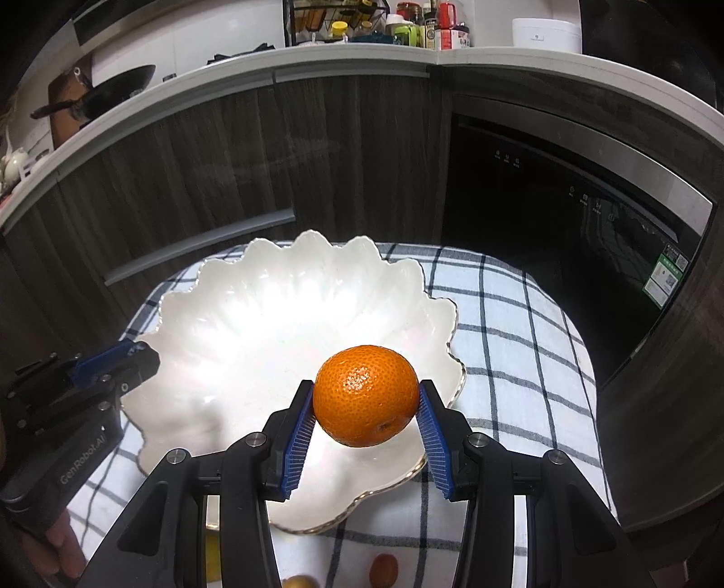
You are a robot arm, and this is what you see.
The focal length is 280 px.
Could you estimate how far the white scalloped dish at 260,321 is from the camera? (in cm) 29.3cm
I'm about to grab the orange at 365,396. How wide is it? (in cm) 4.1cm
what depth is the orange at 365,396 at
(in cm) 9.6cm
